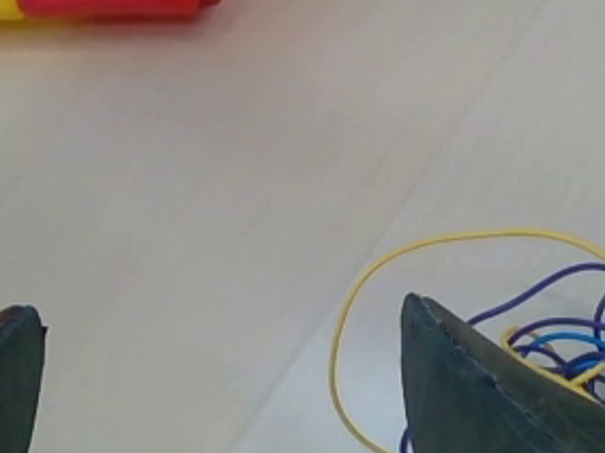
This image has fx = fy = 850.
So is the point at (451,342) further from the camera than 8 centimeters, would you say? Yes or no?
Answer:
Yes.
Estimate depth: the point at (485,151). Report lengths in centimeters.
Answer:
Estimated at 32.1 centimeters.
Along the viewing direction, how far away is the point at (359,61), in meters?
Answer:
About 0.371 meters from the camera.
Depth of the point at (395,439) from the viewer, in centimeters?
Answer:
Its depth is about 28.0 centimeters.
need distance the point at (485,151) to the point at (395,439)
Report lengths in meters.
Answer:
Close to 0.112 meters.
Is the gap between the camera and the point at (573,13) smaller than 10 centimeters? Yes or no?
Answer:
No.
